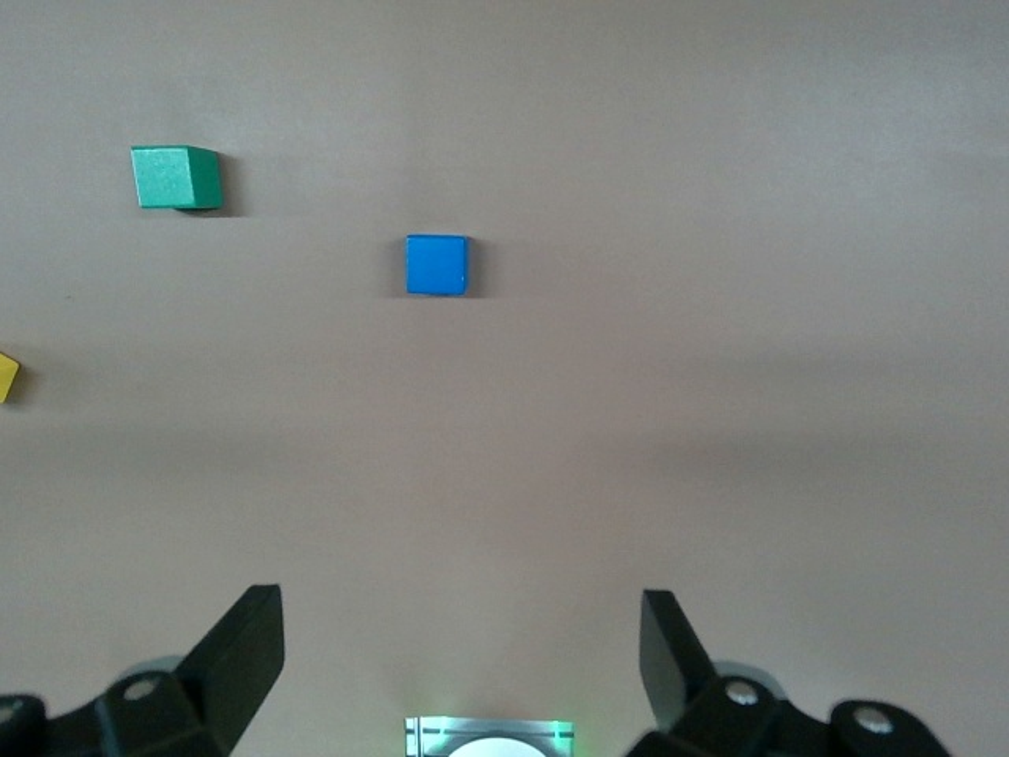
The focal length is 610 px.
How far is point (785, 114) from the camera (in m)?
0.528
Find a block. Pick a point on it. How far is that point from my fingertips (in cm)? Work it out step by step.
Where the fingertips would meet: at (468, 603), depth: about 16.4 cm
Block: at (177, 177), depth: about 50.2 cm
Forward = object depth - fingertip depth = 50.2 - 16.4 = 33.8 cm
Right of the fingertips: about -26.4 cm
Down from the fingertips: about -22.9 cm
Distance = sqrt(forward^2 + right^2 + down^2) = sqrt(33.8^2 + (-26.4)^2 + (-22.9)^2) = 48.6 cm
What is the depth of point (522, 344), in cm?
58.5
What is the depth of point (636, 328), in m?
0.579
